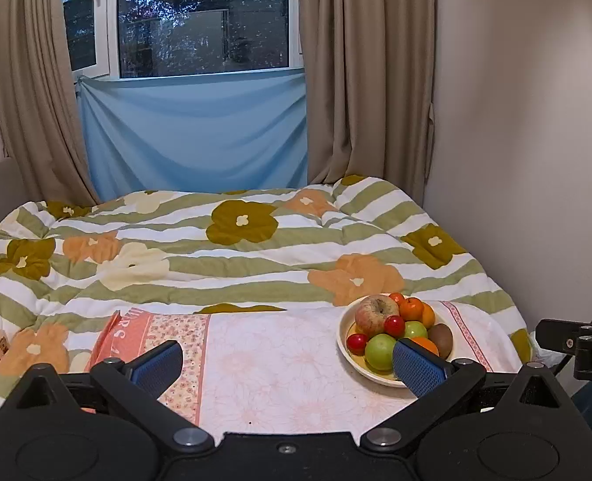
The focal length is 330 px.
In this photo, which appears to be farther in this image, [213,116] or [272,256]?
[213,116]

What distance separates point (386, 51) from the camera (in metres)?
1.287

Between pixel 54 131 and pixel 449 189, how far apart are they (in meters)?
1.887

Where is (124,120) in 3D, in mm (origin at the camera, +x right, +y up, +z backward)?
(-849, 619, -1405)

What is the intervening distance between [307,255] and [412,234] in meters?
0.433

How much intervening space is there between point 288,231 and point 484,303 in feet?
2.142

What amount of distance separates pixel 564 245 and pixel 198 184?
1.629 metres

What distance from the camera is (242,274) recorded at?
96.1 centimetres

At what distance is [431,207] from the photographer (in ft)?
5.293

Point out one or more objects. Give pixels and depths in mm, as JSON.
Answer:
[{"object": "bowl", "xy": [363, 369], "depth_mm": 421}, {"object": "big apple", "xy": [376, 316], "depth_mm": 478}, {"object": "bed", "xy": [214, 249], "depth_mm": 1057}, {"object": "pink cloth", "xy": [275, 358], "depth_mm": 479}, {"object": "kiwi", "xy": [441, 335], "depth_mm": 460}]

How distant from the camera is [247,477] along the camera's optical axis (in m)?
0.047

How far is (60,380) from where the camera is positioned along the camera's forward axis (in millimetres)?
70

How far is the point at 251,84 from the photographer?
1467 mm

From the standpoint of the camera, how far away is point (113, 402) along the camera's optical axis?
6.9 centimetres

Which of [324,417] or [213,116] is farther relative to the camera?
[213,116]

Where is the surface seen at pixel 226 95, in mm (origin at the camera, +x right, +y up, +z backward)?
(-334, 717, -1469)

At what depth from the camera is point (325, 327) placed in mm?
537

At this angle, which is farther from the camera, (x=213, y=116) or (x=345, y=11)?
(x=213, y=116)
